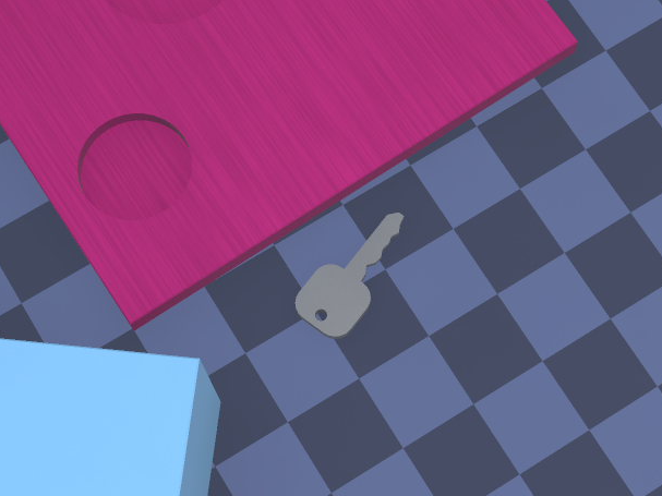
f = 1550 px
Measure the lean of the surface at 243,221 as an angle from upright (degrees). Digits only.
90
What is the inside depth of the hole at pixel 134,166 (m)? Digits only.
0.006
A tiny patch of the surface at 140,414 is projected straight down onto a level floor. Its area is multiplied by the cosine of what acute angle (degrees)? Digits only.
0
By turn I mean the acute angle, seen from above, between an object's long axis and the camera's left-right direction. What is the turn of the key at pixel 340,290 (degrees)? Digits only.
52
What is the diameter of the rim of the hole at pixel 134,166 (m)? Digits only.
0.038
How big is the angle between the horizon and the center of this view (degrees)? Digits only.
72
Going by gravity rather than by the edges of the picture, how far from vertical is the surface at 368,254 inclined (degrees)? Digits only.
90
